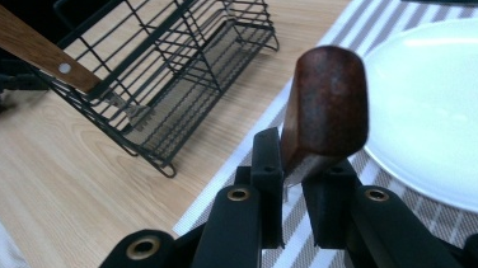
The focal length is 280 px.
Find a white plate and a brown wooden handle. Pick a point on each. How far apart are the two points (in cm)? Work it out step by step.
White plate: at (450, 71), depth ≈ 25.7 cm
Brown wooden handle: at (18, 38), depth ≈ 13.3 cm
Gap in the image plane ≈ 29.5 cm
Depth gap = 25.7 − 13.3 = 12.4 cm
Distance = √(gap in the image plane² + depth gap²) = √(29.5² + 12.4²) = 32.0 cm
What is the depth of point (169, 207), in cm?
25.9
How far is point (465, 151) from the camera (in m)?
0.211
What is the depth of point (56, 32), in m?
0.682
